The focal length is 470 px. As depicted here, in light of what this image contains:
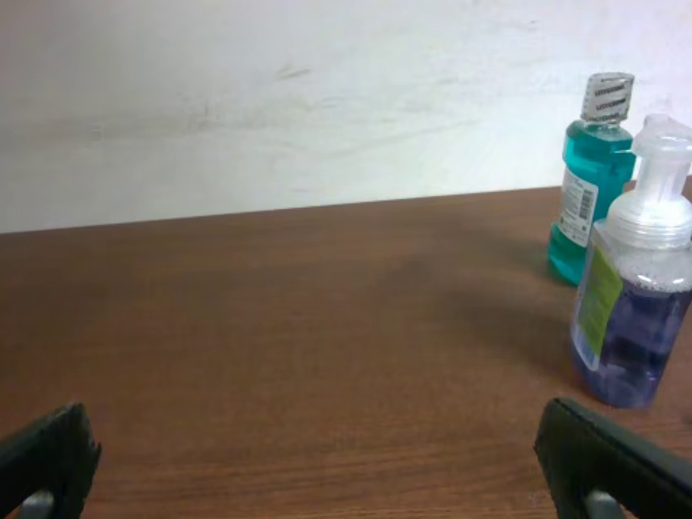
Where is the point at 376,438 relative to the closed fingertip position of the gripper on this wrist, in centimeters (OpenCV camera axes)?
(2.5, 8.1, 20.6)

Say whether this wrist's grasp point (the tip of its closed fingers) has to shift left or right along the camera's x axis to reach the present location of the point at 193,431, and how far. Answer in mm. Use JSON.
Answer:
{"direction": "left", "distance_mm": 98}

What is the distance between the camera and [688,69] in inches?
22.33

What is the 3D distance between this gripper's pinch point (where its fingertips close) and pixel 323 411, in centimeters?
23.8

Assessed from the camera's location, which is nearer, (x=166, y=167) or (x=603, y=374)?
(x=603, y=374)

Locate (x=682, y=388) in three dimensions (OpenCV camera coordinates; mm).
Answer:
(226, 87, 323)

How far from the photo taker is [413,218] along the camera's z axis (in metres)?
0.58

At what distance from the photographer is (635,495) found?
0.232 ft

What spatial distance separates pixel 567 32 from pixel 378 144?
0.24 meters

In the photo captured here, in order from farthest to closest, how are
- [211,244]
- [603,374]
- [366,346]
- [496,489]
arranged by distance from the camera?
[211,244] → [366,346] → [603,374] → [496,489]

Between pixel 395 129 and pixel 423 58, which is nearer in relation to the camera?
pixel 423 58

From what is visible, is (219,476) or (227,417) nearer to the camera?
(219,476)

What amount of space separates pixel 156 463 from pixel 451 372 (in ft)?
0.69

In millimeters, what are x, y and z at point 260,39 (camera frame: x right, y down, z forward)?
(-98, -249, 525)

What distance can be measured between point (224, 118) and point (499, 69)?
0.33 m

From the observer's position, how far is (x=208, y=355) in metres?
0.38

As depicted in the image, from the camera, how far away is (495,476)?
0.27 meters

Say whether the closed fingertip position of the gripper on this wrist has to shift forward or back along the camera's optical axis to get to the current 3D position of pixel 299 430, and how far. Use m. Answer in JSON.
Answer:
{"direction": "forward", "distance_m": 0.214}

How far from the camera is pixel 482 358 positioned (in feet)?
1.18

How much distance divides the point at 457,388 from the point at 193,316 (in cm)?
24.3

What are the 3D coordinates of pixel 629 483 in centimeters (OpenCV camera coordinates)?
(4.2, 3.4, 7.1)

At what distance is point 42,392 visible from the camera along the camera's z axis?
13.87 inches

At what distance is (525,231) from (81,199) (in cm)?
56.2

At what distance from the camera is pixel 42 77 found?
1.735ft

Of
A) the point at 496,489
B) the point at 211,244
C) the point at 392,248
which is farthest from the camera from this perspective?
the point at 211,244

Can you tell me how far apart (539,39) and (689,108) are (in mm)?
217

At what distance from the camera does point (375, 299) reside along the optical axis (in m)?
0.44
